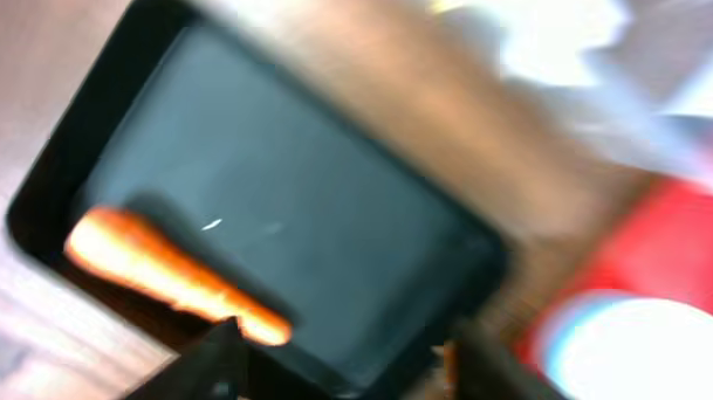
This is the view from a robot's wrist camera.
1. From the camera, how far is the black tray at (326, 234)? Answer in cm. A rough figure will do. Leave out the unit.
26
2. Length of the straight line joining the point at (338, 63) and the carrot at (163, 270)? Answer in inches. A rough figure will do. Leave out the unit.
7
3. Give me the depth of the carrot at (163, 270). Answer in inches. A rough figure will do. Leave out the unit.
9
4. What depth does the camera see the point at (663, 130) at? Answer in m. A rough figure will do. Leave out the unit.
0.25
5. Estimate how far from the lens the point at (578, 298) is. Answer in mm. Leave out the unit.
278
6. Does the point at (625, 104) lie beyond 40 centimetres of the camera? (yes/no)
no
